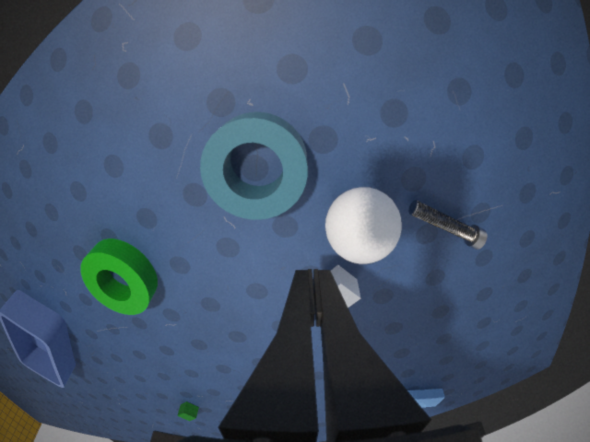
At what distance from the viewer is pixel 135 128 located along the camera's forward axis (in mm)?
163

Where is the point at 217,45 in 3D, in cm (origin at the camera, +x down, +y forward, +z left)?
(-9.3, 14.1, 4.1)

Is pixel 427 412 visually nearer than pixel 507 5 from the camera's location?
No

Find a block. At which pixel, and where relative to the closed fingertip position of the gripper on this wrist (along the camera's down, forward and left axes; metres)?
[347,285], offset (0.014, 0.039, -0.025)

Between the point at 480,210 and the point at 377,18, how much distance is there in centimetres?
14.1

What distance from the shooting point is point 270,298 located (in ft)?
0.74

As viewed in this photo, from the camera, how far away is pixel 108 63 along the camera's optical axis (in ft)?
0.47

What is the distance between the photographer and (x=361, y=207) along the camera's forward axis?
14.9 cm

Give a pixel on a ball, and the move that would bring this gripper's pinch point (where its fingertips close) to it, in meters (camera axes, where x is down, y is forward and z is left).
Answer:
[363,225], offset (-0.026, -0.009, -0.025)

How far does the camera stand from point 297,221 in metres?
0.19

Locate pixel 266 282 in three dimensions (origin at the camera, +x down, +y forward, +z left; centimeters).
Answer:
(4.5, 21.8, 2.0)

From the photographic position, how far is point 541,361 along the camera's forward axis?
0.961 feet

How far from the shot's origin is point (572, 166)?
0.534 ft

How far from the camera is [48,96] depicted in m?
0.15

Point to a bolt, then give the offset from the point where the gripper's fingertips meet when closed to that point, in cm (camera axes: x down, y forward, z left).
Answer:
[449,224], offset (-2.6, 2.1, -8.9)

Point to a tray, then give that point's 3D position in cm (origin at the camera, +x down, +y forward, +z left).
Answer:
(44, 331), at (11.7, 23.4, 26.7)

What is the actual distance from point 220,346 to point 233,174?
0.17m

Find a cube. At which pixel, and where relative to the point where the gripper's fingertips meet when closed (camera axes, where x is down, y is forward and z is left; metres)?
[188, 411], offset (0.212, 0.162, 0.143)

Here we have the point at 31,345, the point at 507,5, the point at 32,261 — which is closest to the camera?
the point at 507,5

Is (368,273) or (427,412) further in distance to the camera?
(427,412)

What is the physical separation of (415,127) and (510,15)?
9.9 cm

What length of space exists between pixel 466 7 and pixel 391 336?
25.5cm
